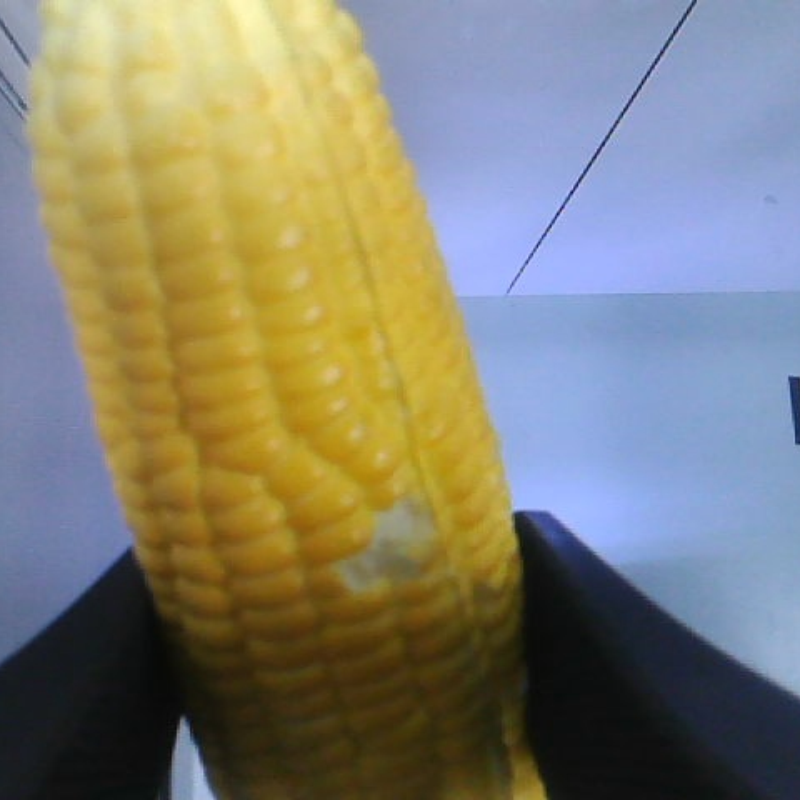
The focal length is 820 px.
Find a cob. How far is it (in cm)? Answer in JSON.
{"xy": [294, 425], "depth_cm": 8.4}
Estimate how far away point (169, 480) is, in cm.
8.6
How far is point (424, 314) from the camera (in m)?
0.092
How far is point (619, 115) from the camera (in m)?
0.600
